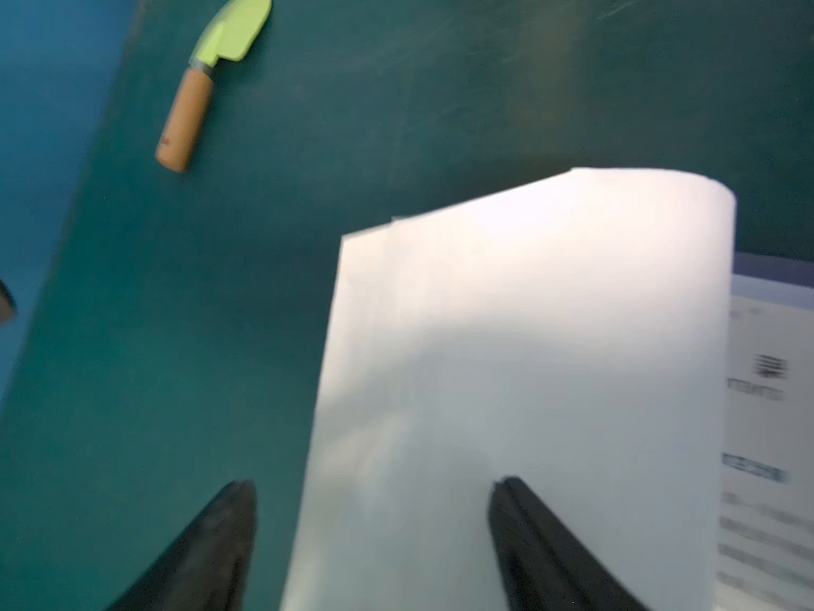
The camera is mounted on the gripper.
Moving straight along its axis, the tool tip reaches the level of the green trowel near (189, 115) after 28 cm.
Relative to the jaws, the side-to-side position of the green trowel near (189, 115) is 16 cm left.
